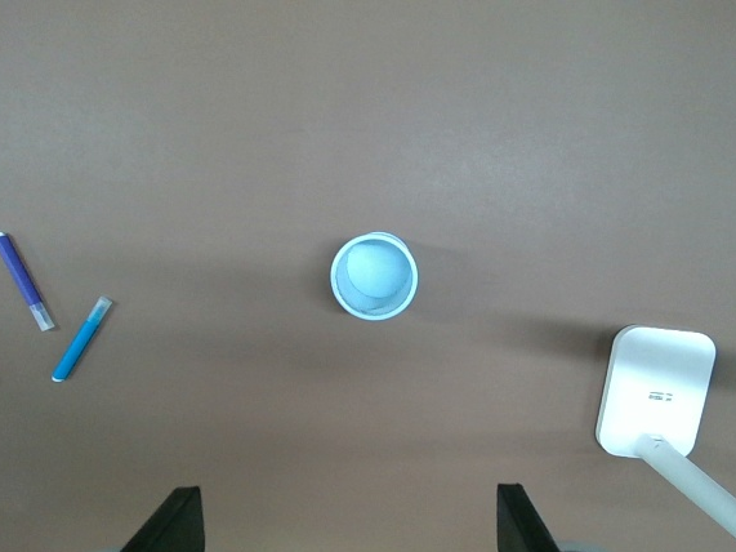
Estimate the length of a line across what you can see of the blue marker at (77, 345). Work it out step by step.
Real span: about 13.2 cm
Endpoints: (55, 381), (107, 298)
Span in the image = sqrt((107 - 55)^2 + (381 - 298)^2) = 98 px
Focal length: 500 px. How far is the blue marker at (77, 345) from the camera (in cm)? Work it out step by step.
Distance from the camera = focal length * real span / span in the image = 500 * 13.2 / 98 = 67.3 cm
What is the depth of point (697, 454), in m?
0.64
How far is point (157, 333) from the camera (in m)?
0.64
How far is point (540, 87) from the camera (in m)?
0.56
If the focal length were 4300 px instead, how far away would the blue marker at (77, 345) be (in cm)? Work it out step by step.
Distance from the camera = focal length * real span / span in the image = 4300 * 13.2 / 98 = 579.2 cm
